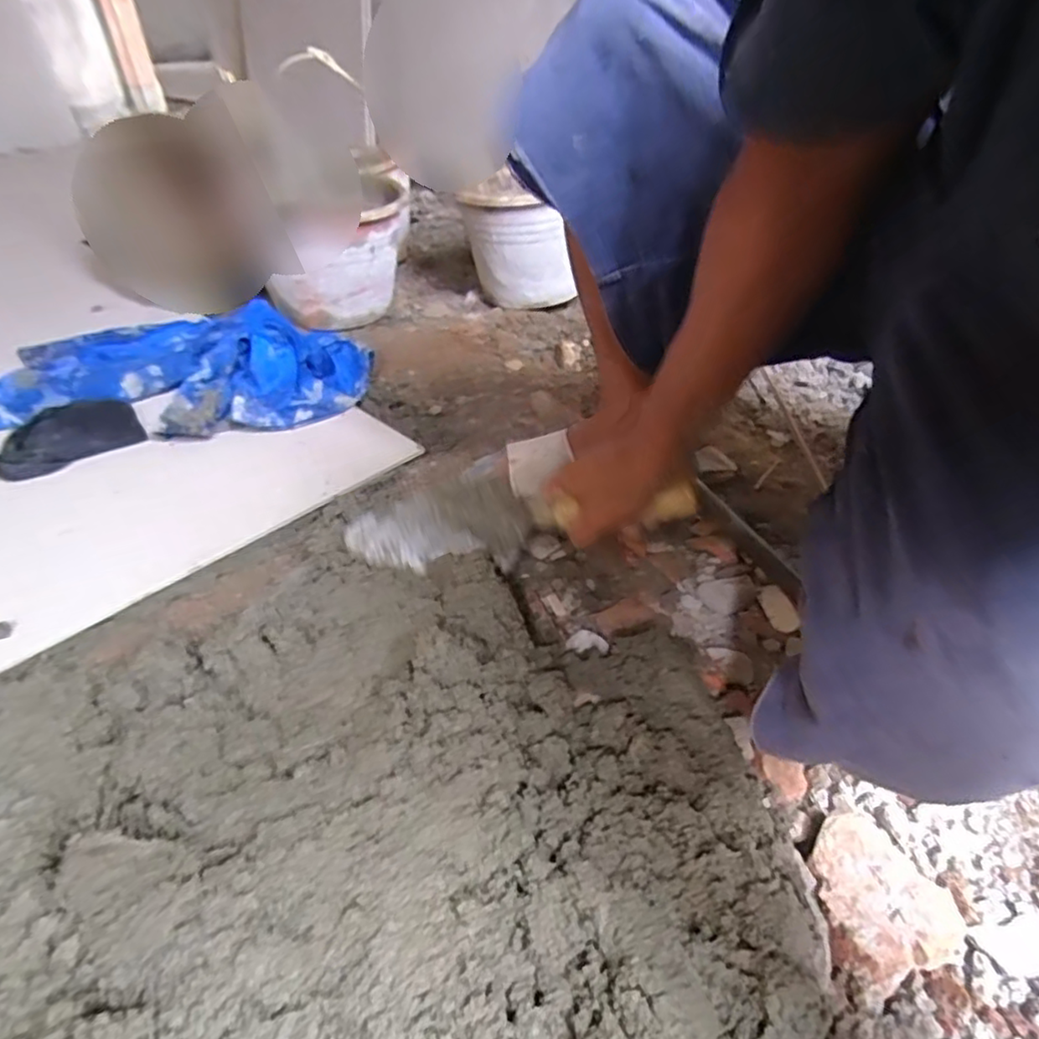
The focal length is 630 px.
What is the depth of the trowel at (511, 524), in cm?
55.5
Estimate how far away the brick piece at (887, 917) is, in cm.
41.5
